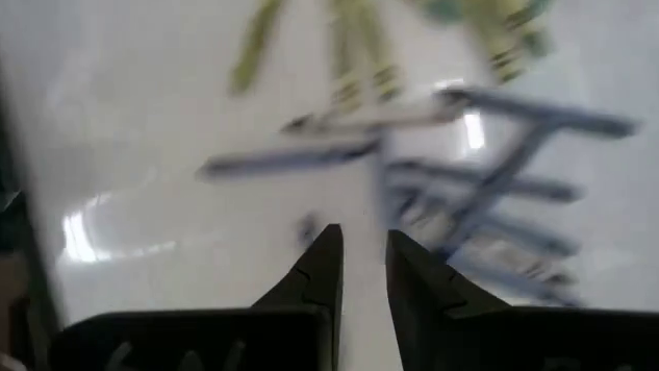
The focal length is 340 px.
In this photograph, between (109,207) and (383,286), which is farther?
(109,207)

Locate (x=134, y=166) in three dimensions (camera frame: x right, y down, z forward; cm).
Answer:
(-11.4, -1.1, 19.7)

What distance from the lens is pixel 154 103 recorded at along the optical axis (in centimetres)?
19.4

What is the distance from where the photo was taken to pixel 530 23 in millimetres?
162

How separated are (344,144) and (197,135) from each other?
84 mm

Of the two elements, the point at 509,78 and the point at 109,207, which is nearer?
the point at 509,78

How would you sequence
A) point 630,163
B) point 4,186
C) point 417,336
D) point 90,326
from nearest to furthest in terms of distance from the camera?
point 90,326, point 417,336, point 630,163, point 4,186

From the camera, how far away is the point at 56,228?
0.207 m

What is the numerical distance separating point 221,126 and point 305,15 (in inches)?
2.98

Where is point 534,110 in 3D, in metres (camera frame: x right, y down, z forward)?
(0.102, -0.037, 0.165)

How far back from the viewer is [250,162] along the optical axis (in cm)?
18.6

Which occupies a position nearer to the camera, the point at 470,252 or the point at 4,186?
the point at 470,252

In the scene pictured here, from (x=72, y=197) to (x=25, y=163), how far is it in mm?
38

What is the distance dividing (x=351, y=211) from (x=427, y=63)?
0.086m

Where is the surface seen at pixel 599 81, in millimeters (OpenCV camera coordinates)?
(131, -50, 161)

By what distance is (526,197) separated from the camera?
16.5 cm

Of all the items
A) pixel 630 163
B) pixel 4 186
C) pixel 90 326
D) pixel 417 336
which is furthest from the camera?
pixel 4 186

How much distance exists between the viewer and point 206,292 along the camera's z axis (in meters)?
0.192

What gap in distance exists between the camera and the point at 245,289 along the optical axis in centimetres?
18.9

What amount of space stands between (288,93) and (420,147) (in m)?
0.076

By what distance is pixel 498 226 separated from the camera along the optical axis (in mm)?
165

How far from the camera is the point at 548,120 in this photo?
164 mm

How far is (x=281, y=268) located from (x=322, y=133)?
76mm
